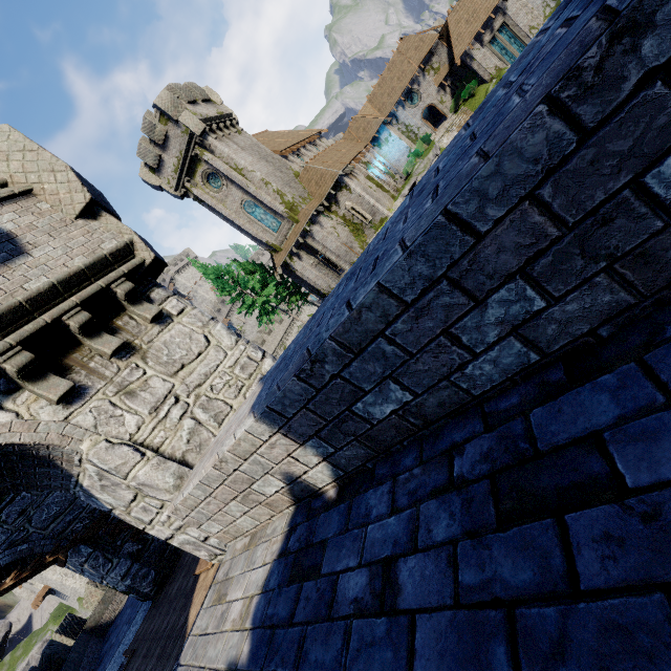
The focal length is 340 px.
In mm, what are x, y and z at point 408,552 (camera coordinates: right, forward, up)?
(411, 1892, -1221)

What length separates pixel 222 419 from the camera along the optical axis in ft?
19.5

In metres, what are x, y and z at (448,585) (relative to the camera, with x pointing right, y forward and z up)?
(0.52, 1.54, -1.15)

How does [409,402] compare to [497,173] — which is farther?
[409,402]

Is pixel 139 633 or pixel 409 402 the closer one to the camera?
pixel 409 402

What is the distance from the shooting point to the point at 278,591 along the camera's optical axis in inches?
112

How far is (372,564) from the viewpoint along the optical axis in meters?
2.08

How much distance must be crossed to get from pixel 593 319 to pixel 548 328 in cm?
18

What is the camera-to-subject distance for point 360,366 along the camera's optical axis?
6.90ft

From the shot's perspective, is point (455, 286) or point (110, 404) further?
point (110, 404)

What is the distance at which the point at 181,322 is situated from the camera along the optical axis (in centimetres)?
666

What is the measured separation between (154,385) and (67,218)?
349cm

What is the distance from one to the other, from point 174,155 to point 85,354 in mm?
29094

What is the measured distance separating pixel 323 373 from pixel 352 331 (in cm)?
43

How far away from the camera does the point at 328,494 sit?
3.14 m

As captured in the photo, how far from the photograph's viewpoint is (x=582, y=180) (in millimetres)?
1259

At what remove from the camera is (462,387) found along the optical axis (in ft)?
6.59

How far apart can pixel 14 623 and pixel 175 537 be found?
100 metres

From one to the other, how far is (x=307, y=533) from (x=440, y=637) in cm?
181

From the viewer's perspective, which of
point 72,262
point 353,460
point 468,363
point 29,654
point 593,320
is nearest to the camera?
point 593,320

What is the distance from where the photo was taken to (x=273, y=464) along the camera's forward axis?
10.3 ft

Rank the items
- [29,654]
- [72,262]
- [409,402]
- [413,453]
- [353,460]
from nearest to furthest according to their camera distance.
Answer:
[409,402] < [413,453] < [353,460] < [72,262] < [29,654]

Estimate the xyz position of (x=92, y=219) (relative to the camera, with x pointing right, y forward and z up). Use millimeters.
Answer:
(-4606, 6367, 2199)
